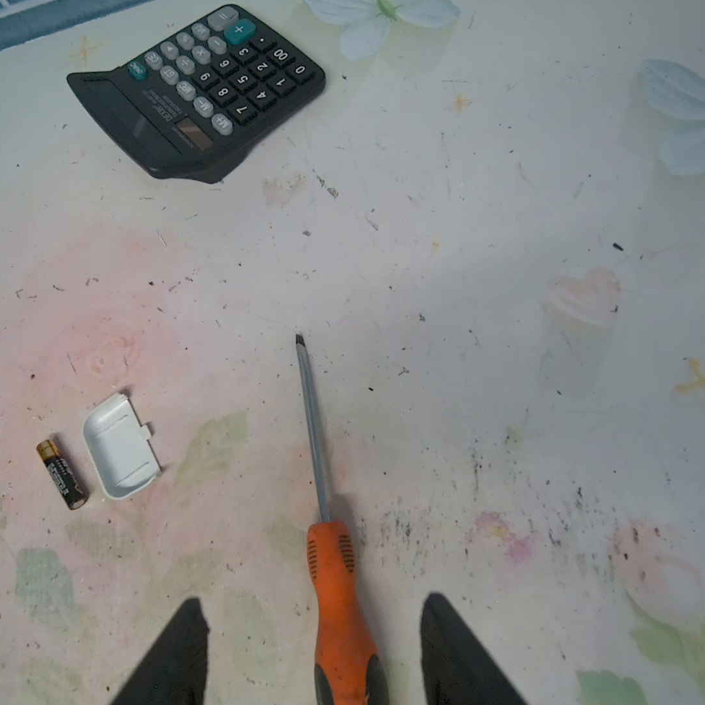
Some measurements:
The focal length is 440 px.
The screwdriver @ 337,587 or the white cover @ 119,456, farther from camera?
The white cover
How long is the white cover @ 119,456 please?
2.2 inches
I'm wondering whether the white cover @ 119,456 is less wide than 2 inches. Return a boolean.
True
